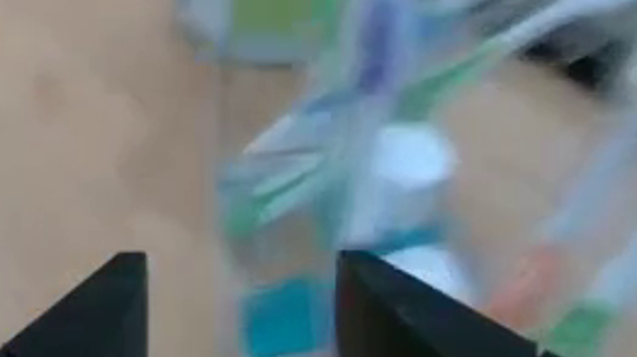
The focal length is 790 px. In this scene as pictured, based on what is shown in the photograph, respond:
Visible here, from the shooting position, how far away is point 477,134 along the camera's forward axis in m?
0.36

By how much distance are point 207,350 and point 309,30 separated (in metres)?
0.16

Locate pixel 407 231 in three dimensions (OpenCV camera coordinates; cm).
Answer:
(2.3, 1.5, 22.6)

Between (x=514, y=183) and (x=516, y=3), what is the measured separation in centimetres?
13.4

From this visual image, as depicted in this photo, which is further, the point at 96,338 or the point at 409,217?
the point at 409,217

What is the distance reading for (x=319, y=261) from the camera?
0.31m

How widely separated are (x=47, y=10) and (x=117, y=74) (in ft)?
0.21

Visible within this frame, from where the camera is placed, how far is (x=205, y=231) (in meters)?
0.32

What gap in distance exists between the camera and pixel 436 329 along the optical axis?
0.08m

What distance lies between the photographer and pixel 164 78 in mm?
368

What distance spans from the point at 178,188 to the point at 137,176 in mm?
19

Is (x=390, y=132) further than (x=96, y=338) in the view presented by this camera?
Yes

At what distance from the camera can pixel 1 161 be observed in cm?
32.6

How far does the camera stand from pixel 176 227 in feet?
1.03

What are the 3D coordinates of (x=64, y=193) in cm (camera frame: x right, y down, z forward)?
(-10.7, 0.6, 31.8)

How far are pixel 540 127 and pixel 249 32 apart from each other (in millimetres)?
135

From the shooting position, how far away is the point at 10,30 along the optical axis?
0.38 meters

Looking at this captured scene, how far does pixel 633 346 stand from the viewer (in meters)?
0.30

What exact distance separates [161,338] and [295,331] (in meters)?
0.07

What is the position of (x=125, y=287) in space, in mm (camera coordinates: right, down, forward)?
(-22, 13, 89)
